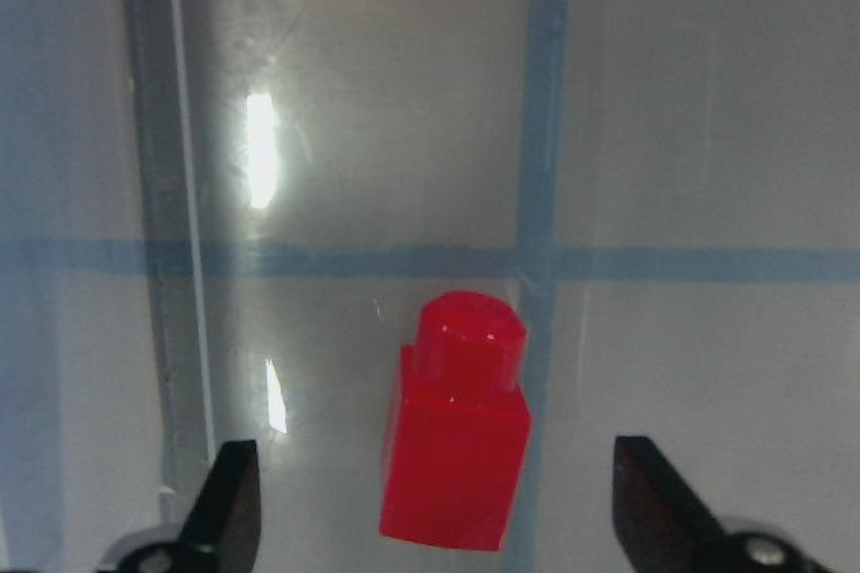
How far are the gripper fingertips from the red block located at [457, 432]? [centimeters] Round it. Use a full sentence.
The red block located at [457, 432] is located 1 cm from the end effector's fingertips.
